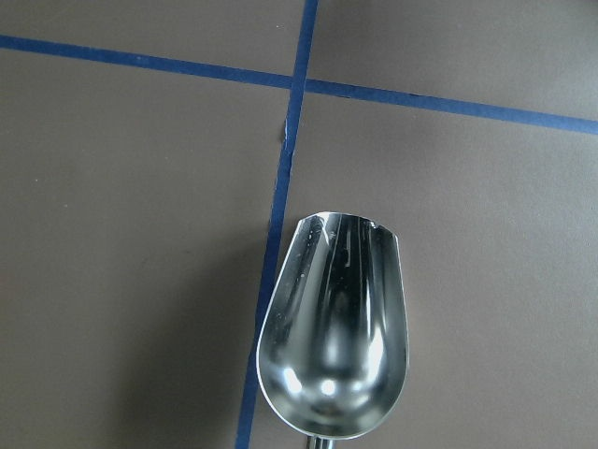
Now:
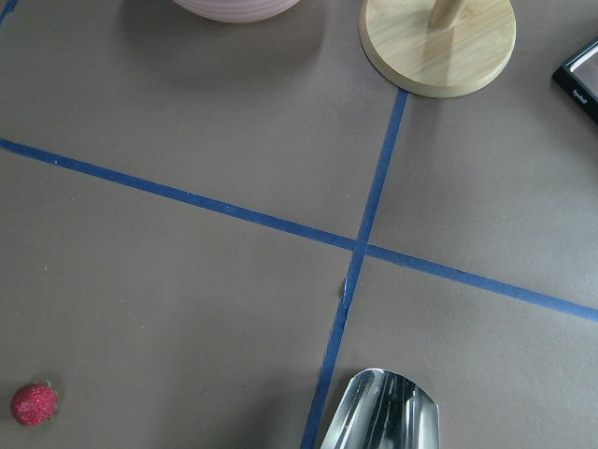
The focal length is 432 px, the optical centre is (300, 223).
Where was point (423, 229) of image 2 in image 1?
[368, 53]
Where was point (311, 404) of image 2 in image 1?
[263, 259]
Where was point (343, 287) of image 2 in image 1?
[284, 131]
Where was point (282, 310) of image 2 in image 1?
[218, 165]
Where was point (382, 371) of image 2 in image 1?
[333, 215]
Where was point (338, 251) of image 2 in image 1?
[274, 91]
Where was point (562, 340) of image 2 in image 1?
[532, 154]
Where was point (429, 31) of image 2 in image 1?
out of view
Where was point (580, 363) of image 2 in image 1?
[553, 177]
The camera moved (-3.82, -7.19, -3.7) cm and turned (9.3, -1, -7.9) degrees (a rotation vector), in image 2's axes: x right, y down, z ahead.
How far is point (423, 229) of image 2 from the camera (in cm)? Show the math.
In image 1: (368, 53)
Lens distortion: small
With the camera's turn undone = (368, 53) rotated by (-9.3, 1, 7.9) degrees = (389, 140)
Parallax in y = 140 − 229 = -89 px
Pixels from centre = 140 − 223 = -83 px
Depth = (focal length × move down − pixels from centre × move ahead) ÷ parallax = (432 × (-7.19) − (-83) × (-3.7)) ÷ (-89) = (-3106.08 − 307.1) ÷ (-89) = -3413.18 ÷ (-89) = 38.4 cm
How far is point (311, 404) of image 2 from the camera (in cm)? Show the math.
In image 1: (263, 259)
Lens distortion: small
With the camera's turn undone = (263, 259) rotated by (-9.3, 1, 7.9) degrees = (260, 326)
Parallax in y = 326 − 404 = -78 px
Pixels from centre = 326 − 223 = 103 px
Depth = (focal length × move down − pixels from centre × move ahead) ÷ parallax = (432 × (-7.19) − 103 × (-3.7)) ÷ (-78) = (-3106.08 − (-381.1)) ÷ (-78) = -2724.98 ÷ (-78) = 34.9 cm
